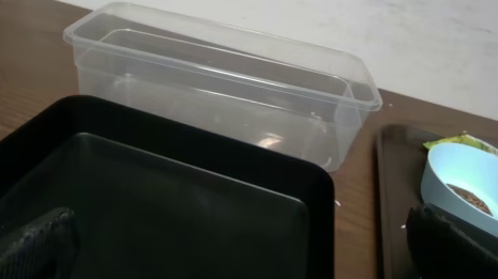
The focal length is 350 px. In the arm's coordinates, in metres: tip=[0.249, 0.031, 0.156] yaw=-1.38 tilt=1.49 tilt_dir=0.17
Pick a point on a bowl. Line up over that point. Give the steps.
Bowl: at (464, 168)
Going straight down, the gripper lands: below the image
Gap right in the image: about 0.287 m
Gap up in the image: about 0.236 m
Image right, in the arm's axes = (cos(yaw), sin(yaw)) = (cos(-1.38), sin(-1.38)) = (0.190, -0.982)
Image up, in the arm's axes = (-sin(yaw), cos(yaw)) = (0.982, 0.190)
Move = gap right * image right + gap up * image up = 0.287 * (0.190, -0.982) + 0.236 * (0.982, 0.190) = (0.286, -0.237) m
New position = tip + move = (0.249, 0.031) + (0.286, -0.237) = (0.535, -0.206) m
Length of the move = sqrt(0.286^2 + (-0.237)^2) = 0.371 m
Already lined up (within 0.02 m)? 0.371 >= 0.02, so no
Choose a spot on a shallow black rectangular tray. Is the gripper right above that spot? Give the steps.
Shallow black rectangular tray: at (205, 211)
Going straight down, the gripper lands: below the image
Gap right in the image: about 0.002 m
Gap up in the image: about 0.149 m
Image right, in the arm's axes = (cos(yaw), sin(yaw)) = (cos(-1.38), sin(-1.38)) = (0.190, -0.982)
Image up, in the arm's axes = (-sin(yaw), cos(yaw)) = (0.982, 0.190)
Move = gap right * image right + gap up * image up = 0.002 * (0.190, -0.982) + 0.149 * (0.982, 0.190) = (0.147, 0.026) m
New position = tip + move = (0.249, 0.031) + (0.147, 0.026) = (0.396, 0.057) m
Length of the move = sqrt(0.147^2 + 0.026^2) = 0.149 m
Lined up (within 0.02 m)? 0.149 >= 0.02, so no
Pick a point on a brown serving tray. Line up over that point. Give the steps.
Brown serving tray: at (403, 153)
Going straight down, the gripper lands: below the image
Gap right in the image: about 0.244 m
Gap up in the image: about 0.285 m
Image right, in the arm's axes = (cos(yaw), sin(yaw)) = (cos(-1.38), sin(-1.38)) = (0.190, -0.982)
Image up, in the arm's axes = (-sin(yaw), cos(yaw)) = (0.982, 0.190)
Move = gap right * image right + gap up * image up = 0.244 * (0.190, -0.982) + 0.285 * (0.982, 0.190) = (0.326, -0.185) m
New position = tip + move = (0.249, 0.031) + (0.326, -0.185) = (0.575, -0.154) m
Length of the move = sqrt(0.326^2 + (-0.185)^2) = 0.375 m
Already lined up (within 0.02 m)? 0.375 >= 0.02, so no
